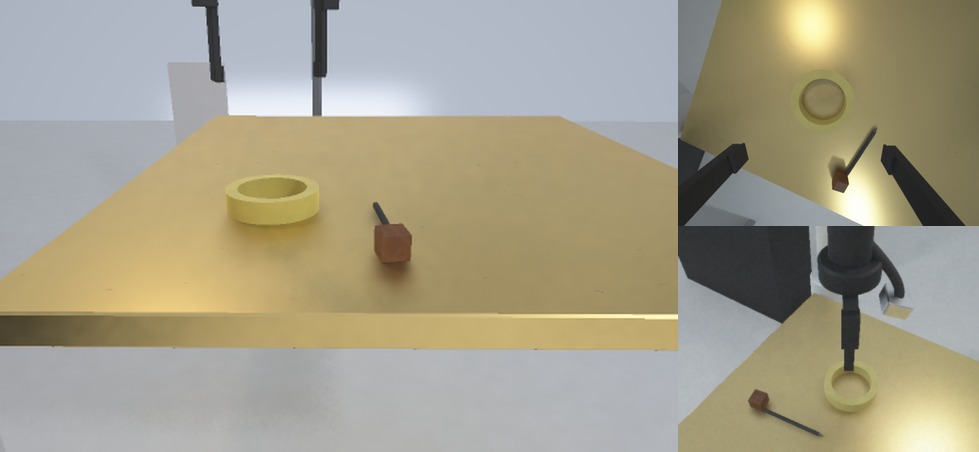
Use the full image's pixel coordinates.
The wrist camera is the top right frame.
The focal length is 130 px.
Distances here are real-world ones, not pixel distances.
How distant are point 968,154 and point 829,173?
286 millimetres

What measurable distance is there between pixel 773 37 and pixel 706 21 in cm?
102.7

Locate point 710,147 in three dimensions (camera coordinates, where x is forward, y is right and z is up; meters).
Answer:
(0.259, -0.240, -0.070)

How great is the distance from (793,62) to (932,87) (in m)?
0.239

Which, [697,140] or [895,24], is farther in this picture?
[697,140]

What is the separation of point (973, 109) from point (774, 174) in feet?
1.336

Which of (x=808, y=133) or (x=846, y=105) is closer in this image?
(x=846, y=105)

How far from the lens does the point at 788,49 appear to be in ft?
0.662

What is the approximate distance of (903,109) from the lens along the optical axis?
0.230 meters

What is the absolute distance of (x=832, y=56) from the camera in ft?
0.669

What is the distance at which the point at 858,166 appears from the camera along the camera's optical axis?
270 mm

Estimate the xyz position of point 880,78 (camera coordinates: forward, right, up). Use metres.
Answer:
(0.214, 0.087, 0.057)

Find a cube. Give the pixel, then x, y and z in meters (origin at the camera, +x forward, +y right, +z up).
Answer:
(840, 182), at (0.250, 0.023, -0.136)

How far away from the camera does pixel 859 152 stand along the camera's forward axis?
253mm

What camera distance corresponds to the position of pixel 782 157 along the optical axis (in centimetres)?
26.5

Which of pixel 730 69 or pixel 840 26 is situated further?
pixel 730 69

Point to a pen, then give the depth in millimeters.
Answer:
(861, 151), 250 millimeters

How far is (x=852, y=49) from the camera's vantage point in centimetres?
20.1

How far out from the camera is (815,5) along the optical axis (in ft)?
0.601
